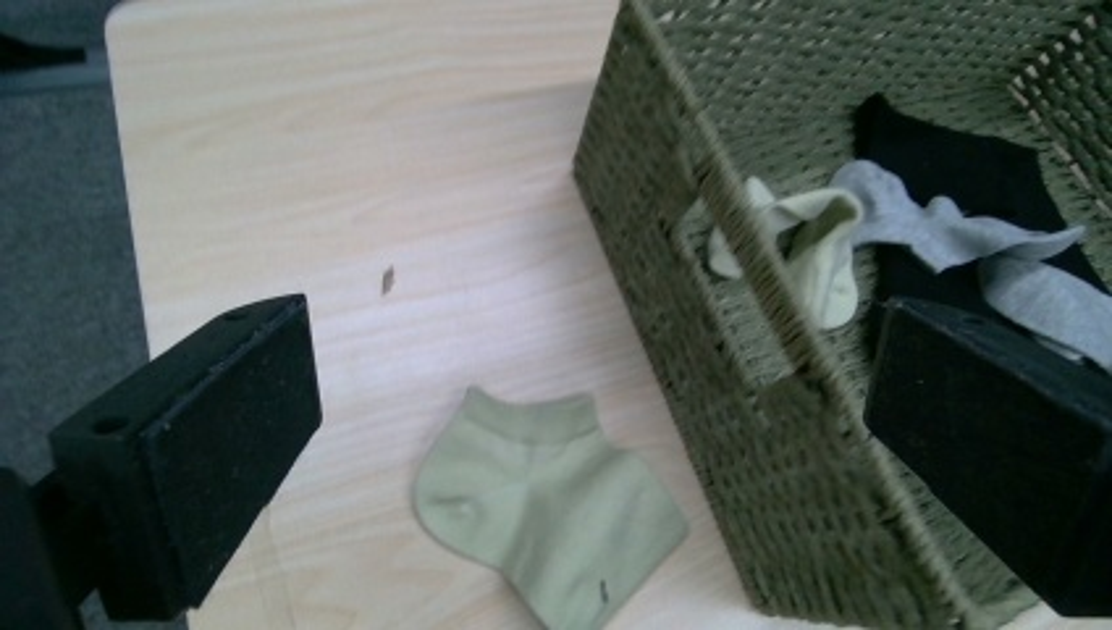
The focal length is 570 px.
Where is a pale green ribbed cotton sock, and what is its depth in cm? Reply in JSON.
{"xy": [541, 502], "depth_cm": 26.8}
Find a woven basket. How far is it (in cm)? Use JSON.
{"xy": [735, 82], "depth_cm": 32.5}
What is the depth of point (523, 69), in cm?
37.2
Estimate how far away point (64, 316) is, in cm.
87.6
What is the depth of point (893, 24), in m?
0.329
